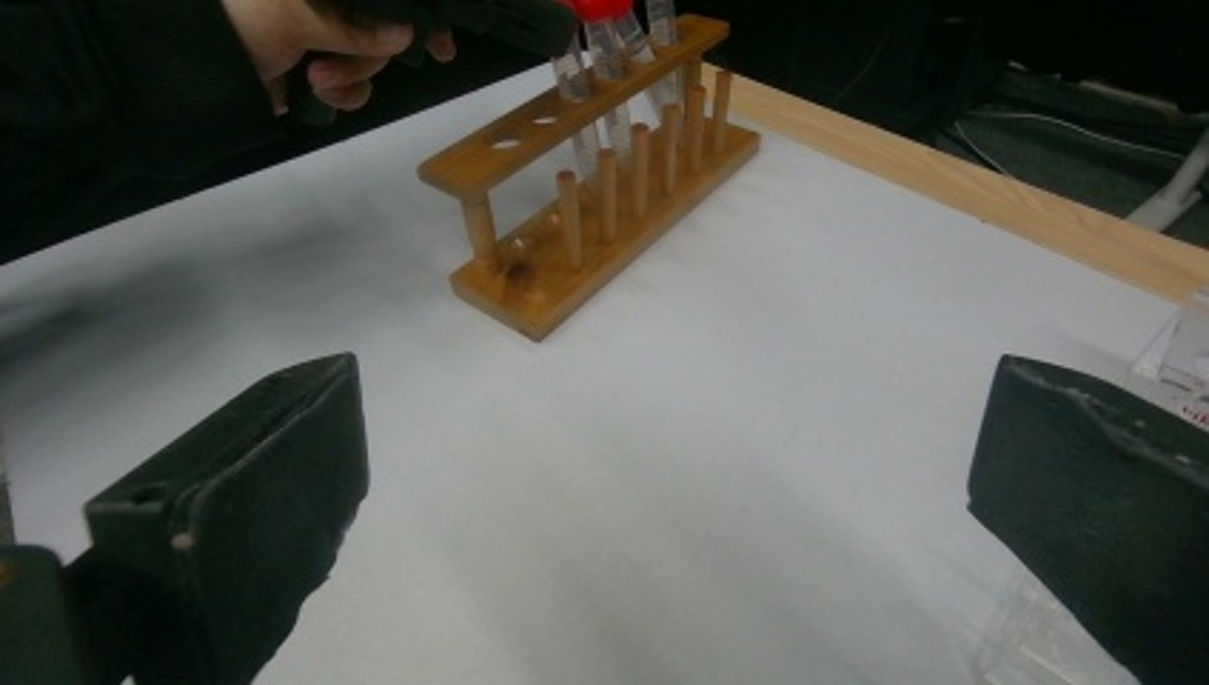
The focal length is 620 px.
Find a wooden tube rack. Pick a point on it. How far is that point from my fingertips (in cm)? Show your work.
Where the fingertips would meet: at (652, 378), depth ≈ 11.2 cm
Wooden tube rack: at (534, 272), depth ≈ 34.6 cm
Forward = object depth − fingertip depth = 34.6 − 11.2 = 23.4 cm
Right of the fingertips ≈ -4.7 cm
Down from the fingertips ≈ -4.5 cm
Distance = √(forward² + right² + down²) = √(23.4² + (-4.7)² + (-4.5)²) = 24.3 cm
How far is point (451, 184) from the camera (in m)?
0.290
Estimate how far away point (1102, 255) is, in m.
0.385
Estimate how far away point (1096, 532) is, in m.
0.068
